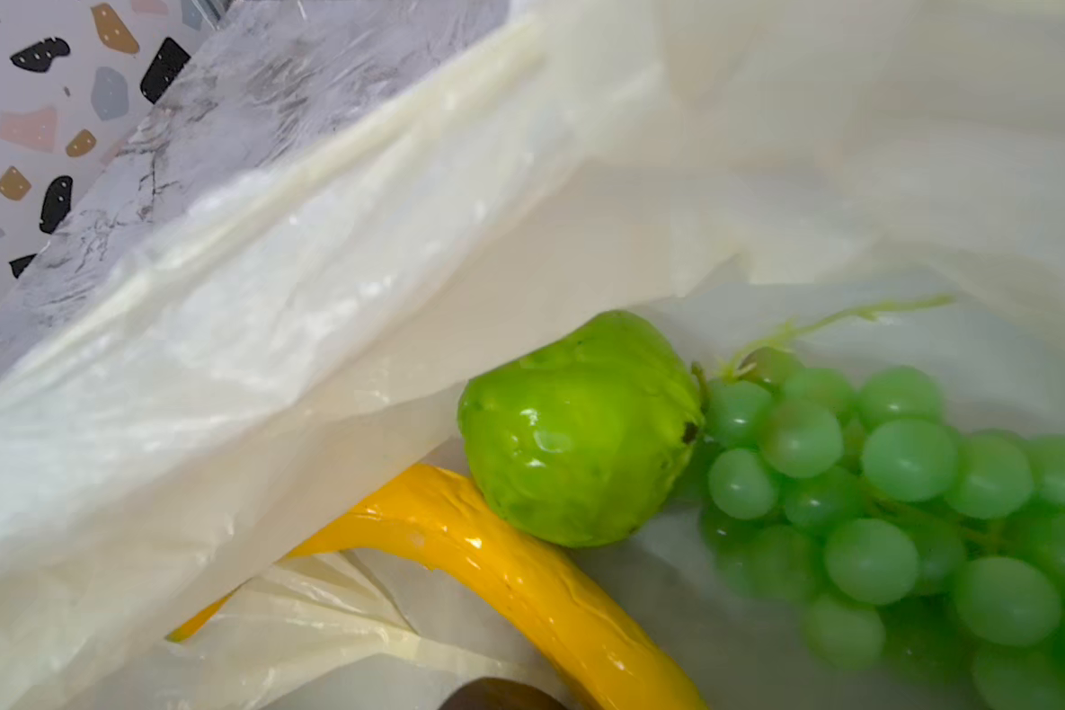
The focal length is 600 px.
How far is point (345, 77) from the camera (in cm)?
39.3
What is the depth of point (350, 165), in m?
0.069
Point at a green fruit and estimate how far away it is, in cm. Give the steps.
Position in the image: (580, 424)
Edges: (482, 492), (696, 383)
Apparent size = √((696 - 482)² + (492 - 383)²) = 240 px
Real size ≈ 6.7 cm
Distance from the camera = focal length × real size / apparent size = 600 × 6.7 / 240 = 16.8 cm
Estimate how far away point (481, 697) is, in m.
0.159
